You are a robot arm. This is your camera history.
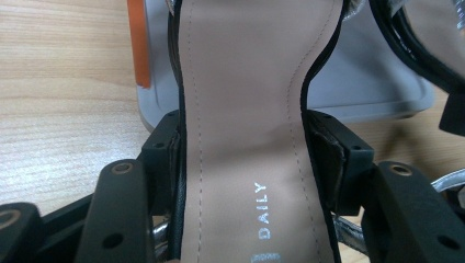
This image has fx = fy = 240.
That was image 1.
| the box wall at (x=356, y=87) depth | 0.179 m. |
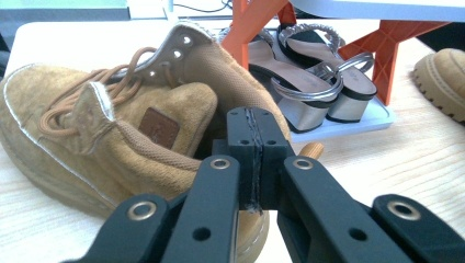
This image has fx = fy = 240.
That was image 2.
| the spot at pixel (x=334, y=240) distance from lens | 0.049 m. |
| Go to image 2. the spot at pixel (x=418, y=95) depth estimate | 0.417 m. |
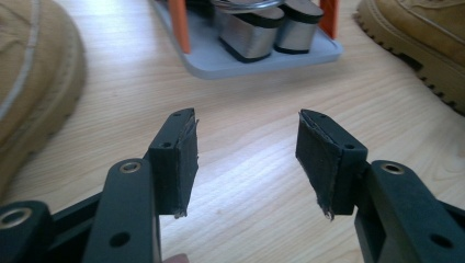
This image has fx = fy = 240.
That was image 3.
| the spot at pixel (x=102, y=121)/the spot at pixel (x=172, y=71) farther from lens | The spot at pixel (x=172, y=71). |
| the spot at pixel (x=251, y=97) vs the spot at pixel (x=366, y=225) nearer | The spot at pixel (x=366, y=225). |
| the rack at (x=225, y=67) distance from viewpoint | 0.256 m. |
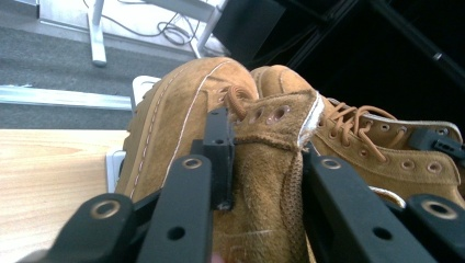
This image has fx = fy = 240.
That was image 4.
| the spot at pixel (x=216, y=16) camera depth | 1.718 m. |
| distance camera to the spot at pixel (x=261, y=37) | 1.590 m. |
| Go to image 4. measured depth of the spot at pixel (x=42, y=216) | 0.293 m. |
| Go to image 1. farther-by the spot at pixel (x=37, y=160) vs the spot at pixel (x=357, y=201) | 0.035 m. |
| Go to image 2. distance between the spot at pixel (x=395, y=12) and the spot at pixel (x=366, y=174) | 0.183 m. |
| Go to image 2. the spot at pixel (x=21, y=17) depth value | 1.282 m. |
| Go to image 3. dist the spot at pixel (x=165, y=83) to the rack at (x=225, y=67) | 0.067 m. |
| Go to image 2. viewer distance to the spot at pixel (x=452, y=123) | 0.384 m. |
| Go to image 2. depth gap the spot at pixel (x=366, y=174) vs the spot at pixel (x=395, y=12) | 0.109 m. |
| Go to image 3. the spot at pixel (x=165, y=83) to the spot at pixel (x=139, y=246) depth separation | 0.186 m. |
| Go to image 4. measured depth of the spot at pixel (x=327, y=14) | 1.292 m. |
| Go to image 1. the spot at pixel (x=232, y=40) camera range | 0.092 m. |
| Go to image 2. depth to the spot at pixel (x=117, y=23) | 0.395 m. |
